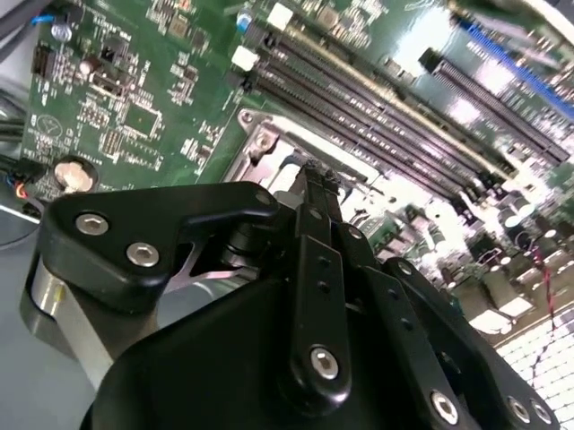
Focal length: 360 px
[request] How long would a straight line from the point at (316,306) to the point at (204,139) be in cm? Tell me briefly.
[reply] approx 13 cm
[request] How long would a straight line from the point at (378,206) to the point at (257,304) be in cm? Tell me briefly.
[reply] approx 14 cm
[request] How long would a straight line from the point at (15,221) to the point at (203,68) be in cm? Tell me briefly.
[reply] approx 15 cm
[request] What's the depth of the point at (15,221) in this frame in cm? Tell me briefly.
[reply] Close to 20 cm.
[request] Which is the more distant of the point at (378,206) and the point at (316,306)? Answer in a sentence.
[reply] The point at (378,206) is more distant.
[request] I need to know which of the point at (257,304) and the point at (102,98) is farther from the camera. Answer in a sentence.
[reply] The point at (102,98) is further.
[request] What's the distance to the point at (203,68) from the camera position in cm? Tell me briefly.
[reply] About 16 cm.
[request] Please tell me the depth of the point at (204,139) as seen from the camera. Give it in cm. Answer in a sentence.
[reply] That's 18 cm.
